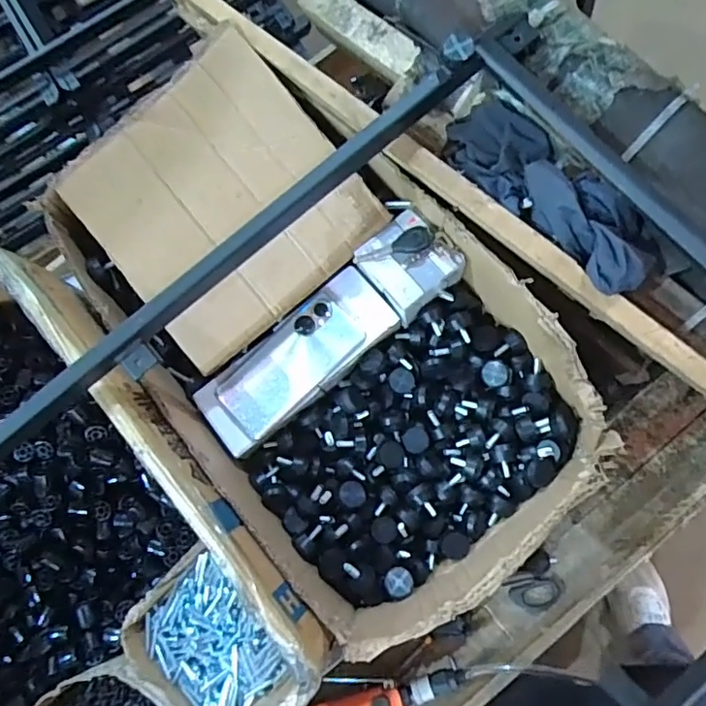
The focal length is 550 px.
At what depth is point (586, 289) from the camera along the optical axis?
1.561 feet

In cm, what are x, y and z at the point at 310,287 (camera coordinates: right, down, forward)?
(-4.4, -6.9, 58.1)

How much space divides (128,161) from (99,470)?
0.323 meters

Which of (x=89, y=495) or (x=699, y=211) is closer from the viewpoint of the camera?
(x=699, y=211)

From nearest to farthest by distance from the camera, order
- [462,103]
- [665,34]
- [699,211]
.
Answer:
[699,211]
[462,103]
[665,34]

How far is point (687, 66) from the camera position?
4.503 feet

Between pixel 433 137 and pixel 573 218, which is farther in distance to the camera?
pixel 433 137

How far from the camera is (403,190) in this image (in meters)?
0.557

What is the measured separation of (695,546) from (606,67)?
1.045 meters

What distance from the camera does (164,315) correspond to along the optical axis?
478 millimetres

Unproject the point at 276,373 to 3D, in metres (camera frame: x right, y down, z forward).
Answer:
(-0.080, 0.022, 0.582)

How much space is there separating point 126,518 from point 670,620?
1071 mm

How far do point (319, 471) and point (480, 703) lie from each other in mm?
295

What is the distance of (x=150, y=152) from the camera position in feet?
1.895

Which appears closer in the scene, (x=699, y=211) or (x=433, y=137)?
(x=699, y=211)

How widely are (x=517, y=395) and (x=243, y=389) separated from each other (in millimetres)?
285

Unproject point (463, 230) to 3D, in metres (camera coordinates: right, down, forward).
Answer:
(0.105, -0.117, 0.527)

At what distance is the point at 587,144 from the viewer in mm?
453

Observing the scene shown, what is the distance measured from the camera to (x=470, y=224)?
529mm

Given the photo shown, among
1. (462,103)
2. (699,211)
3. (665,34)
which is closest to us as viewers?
(699,211)

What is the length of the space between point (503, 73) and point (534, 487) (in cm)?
37.8

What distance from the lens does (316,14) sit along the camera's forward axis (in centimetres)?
62.4

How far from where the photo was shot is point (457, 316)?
0.578m
